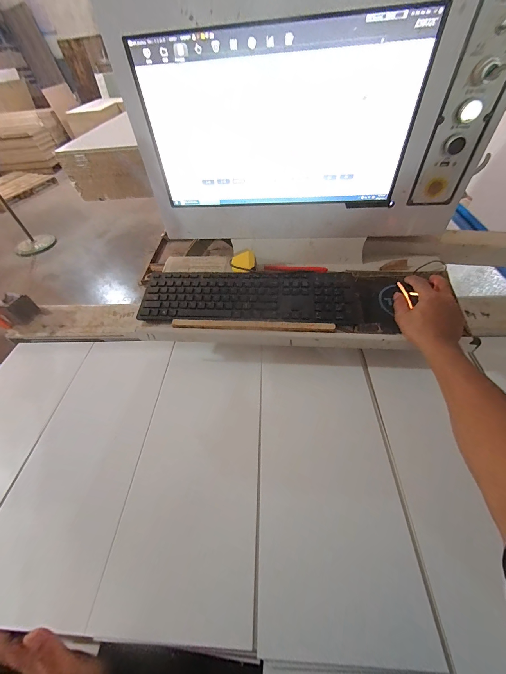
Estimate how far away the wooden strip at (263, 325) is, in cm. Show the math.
Edges: (171, 323), (335, 328)
Real size ≈ 32.0 cm
Size in the image = √((335 − 171)² + (328 − 323)²) = 164 px
Focal length ≈ 260 px
Distance = focal length × real size ÷ size in the image = 260 × 32.0 ÷ 164 = 50.7 cm
